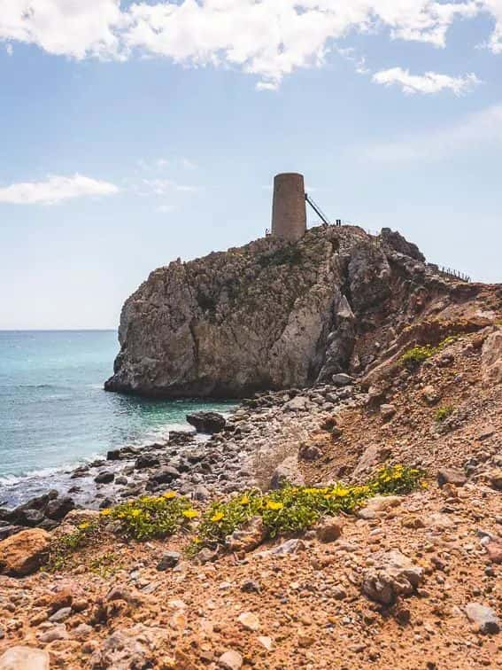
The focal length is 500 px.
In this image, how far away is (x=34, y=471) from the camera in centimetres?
2477

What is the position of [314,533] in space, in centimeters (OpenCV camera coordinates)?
(86, 266, 665)

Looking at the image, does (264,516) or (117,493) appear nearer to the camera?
(264,516)

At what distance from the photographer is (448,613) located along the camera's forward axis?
4.84 meters

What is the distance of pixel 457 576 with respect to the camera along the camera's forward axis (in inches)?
209

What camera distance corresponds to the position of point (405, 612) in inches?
191

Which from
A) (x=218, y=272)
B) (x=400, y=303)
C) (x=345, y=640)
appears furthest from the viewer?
(x=218, y=272)

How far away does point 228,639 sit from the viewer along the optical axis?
15.0ft

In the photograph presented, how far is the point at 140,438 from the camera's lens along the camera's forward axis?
104 feet

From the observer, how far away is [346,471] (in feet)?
40.7

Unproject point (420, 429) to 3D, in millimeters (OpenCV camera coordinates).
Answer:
(4075, 2260, 11867)

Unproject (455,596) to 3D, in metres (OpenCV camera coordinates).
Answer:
(2.07, 2.65, 5.02)

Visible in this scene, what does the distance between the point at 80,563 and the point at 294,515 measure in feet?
11.6

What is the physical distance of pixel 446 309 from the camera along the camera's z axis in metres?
34.9

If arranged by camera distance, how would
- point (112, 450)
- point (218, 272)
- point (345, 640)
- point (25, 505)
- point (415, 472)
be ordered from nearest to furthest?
point (345, 640)
point (415, 472)
point (25, 505)
point (112, 450)
point (218, 272)

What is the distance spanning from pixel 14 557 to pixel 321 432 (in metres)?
10.2

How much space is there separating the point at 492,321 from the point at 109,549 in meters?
18.3

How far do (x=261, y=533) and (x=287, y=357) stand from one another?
40948 millimetres

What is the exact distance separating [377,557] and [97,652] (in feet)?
10.1

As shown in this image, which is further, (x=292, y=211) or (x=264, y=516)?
(x=292, y=211)

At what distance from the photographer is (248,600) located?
5.27 meters

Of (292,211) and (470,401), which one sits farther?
(292,211)

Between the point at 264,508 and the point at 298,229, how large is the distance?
54.4 m
